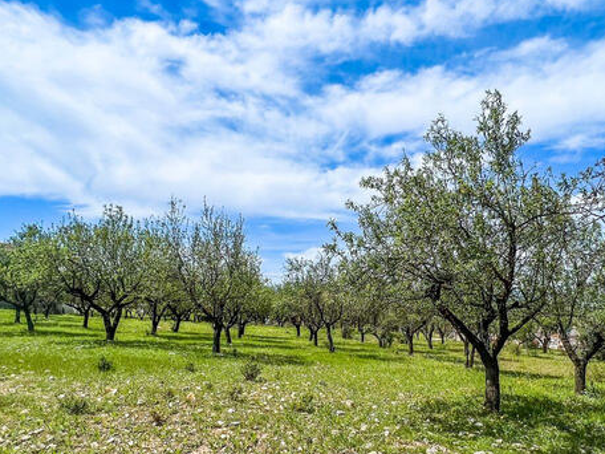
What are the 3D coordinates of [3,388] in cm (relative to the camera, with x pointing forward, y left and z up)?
(1761, 1307, -738)

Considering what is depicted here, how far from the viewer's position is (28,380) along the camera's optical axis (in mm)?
19775

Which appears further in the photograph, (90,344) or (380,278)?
(90,344)

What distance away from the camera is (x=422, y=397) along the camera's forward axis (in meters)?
18.6

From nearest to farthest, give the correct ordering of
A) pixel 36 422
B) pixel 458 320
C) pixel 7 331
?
pixel 36 422 → pixel 458 320 → pixel 7 331

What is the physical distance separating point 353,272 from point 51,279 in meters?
38.4

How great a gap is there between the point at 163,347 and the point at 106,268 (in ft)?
35.2

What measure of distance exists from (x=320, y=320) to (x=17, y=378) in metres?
43.0

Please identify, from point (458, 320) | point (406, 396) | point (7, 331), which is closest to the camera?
point (458, 320)

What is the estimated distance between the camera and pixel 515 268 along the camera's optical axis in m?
15.0

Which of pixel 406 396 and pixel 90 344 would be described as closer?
pixel 406 396

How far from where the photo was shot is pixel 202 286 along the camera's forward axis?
38048 millimetres

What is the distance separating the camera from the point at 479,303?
15661 mm

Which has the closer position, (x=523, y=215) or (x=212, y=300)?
(x=523, y=215)

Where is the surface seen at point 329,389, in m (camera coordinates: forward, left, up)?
(20.10, -1.60, -9.10)

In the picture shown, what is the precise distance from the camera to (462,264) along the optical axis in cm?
1330

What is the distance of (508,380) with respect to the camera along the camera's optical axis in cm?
2693

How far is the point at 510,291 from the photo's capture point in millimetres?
14299

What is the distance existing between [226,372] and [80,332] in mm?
32721

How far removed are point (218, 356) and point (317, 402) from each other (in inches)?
753

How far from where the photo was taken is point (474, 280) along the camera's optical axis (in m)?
14.4

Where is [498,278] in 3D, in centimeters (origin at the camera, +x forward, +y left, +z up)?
(1454, -783, -215)

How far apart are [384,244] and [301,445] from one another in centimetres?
830
